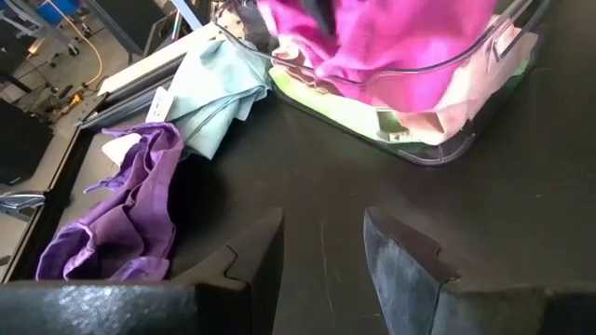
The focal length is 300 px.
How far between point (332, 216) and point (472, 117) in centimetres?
13.4

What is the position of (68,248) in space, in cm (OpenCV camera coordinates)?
(-18.2, 6.1, 23.4)

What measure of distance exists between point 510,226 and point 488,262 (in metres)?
0.03

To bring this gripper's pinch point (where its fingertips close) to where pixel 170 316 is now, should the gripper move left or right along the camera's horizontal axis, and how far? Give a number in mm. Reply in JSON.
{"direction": "left", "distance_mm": 25}

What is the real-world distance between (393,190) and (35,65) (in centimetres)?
538.9

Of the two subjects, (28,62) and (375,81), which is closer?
(375,81)

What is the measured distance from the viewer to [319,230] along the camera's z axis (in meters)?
0.24

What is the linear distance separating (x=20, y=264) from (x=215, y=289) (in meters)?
0.48

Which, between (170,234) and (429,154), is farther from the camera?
(170,234)

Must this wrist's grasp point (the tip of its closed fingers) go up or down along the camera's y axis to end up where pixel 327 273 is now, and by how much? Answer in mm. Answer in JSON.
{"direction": "down", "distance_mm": 55}

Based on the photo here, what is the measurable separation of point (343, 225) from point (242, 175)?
12.4 cm

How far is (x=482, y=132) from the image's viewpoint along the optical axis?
0.740ft

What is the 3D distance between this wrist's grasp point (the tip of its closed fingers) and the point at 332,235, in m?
0.13

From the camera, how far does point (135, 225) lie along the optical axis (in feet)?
0.88

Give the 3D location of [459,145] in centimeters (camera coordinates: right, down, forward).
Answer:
(12.1, -1.9, 22.8)

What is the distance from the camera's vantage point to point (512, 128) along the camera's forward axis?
0.714 feet

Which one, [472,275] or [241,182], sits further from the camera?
[241,182]

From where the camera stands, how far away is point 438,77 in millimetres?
190

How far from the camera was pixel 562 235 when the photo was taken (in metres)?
0.17

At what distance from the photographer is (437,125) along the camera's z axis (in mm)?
213

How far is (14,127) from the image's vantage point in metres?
2.64

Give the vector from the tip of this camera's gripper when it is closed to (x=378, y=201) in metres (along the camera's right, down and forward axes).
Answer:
(0.050, 0.005, 0.121)

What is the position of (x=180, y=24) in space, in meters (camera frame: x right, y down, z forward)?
(-0.617, -0.749, 1.538)

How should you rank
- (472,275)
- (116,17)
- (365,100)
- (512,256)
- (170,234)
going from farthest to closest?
(116,17), (170,234), (365,100), (512,256), (472,275)

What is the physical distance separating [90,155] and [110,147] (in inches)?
6.87

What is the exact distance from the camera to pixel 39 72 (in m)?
3.95

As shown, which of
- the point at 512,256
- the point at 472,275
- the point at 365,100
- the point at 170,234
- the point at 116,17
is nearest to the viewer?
the point at 472,275
